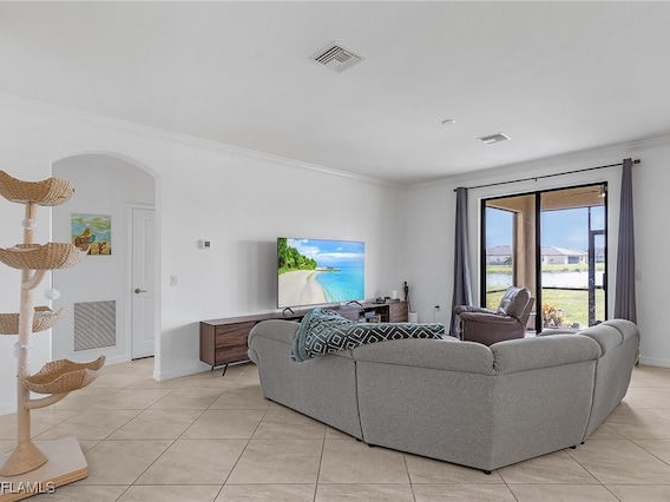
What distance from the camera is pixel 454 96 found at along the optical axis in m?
3.34

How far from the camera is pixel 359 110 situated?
3.68m

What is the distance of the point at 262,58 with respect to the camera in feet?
9.12

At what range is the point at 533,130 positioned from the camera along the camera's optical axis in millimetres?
4184

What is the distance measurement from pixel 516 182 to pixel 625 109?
2.29m

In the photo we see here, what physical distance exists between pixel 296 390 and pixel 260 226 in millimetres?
2548

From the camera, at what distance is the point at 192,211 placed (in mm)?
4611

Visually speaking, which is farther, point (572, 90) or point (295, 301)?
point (295, 301)

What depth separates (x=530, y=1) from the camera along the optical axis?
2124mm

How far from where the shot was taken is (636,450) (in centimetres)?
256

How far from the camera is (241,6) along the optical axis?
2223mm

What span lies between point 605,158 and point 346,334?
438 cm

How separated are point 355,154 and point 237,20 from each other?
9.88 feet

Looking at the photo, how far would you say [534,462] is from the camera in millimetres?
2427

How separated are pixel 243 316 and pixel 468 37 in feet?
12.6

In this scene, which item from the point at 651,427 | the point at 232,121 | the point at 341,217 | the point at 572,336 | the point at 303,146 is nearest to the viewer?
the point at 572,336

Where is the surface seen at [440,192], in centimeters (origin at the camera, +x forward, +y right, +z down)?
(680, 181, -100)

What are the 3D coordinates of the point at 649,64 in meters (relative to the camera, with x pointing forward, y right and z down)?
(2.77, 2.24, -1.33)

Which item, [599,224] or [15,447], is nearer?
[15,447]

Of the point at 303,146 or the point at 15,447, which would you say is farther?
the point at 303,146

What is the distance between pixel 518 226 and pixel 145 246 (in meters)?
5.28

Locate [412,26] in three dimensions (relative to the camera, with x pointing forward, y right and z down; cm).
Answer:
(237, 46, -134)

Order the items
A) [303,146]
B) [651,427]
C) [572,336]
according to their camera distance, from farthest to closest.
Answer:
[303,146] > [651,427] > [572,336]
